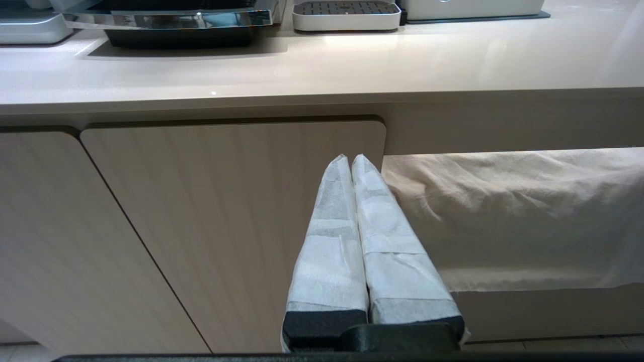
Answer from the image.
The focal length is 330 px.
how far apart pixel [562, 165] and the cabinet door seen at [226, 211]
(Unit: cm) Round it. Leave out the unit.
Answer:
78
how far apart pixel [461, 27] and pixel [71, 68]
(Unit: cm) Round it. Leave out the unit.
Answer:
65
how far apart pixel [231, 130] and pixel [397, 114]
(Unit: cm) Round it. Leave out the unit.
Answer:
22
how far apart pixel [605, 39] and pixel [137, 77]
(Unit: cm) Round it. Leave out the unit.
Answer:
75
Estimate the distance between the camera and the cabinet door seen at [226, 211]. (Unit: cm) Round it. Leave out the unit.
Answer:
53
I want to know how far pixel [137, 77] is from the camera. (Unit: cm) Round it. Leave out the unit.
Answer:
45
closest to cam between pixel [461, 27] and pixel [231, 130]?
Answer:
pixel [231, 130]
